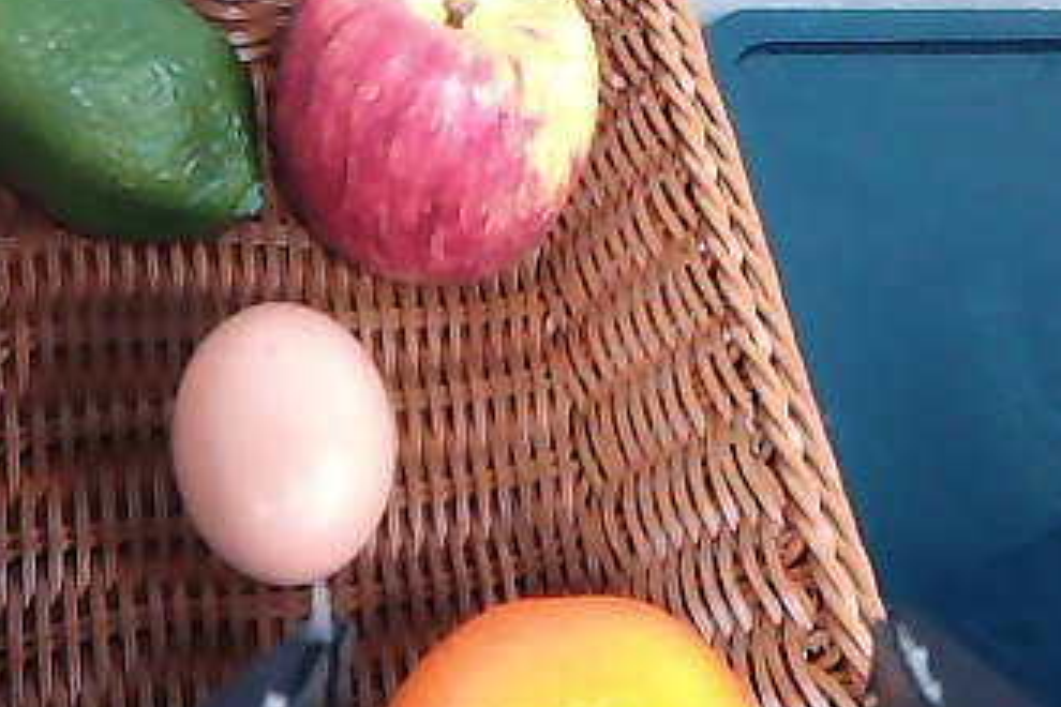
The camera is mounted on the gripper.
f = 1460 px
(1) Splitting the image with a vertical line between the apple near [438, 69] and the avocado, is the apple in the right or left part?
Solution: Right
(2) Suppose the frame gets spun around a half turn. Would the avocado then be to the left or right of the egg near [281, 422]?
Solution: Right
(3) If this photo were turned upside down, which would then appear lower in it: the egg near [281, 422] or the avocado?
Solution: The avocado
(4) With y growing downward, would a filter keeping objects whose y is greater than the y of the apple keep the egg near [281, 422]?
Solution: Yes
